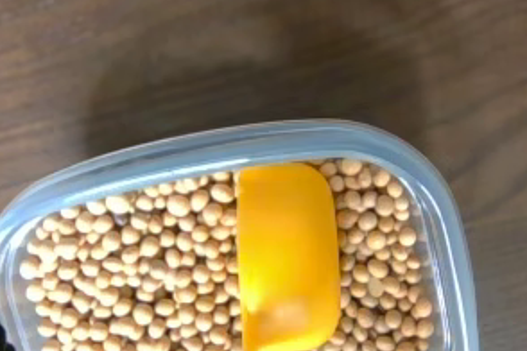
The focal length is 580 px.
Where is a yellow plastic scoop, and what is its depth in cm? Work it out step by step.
Pixel: (285, 228)
Endpoints: (243, 309), (338, 305)
Span in pixels = √((338 − 243)² + (309 − 305)²) = 95 px
Real span ≈ 3.0 cm
Depth = focal length × real span ÷ span in pixels = 580 × 3.0 ÷ 95 = 18.3 cm
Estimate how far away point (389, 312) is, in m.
0.208
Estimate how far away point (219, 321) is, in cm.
20.7
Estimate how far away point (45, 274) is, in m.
0.200
